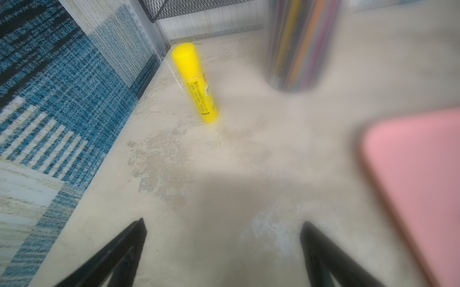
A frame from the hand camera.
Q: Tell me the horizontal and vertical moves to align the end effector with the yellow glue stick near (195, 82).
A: 0.029m to the left; 0.060m up.
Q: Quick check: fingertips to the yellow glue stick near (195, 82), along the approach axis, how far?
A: 0.121m.
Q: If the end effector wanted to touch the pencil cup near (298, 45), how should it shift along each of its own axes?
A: 0.082m to the right; 0.095m up; 0.135m forward.
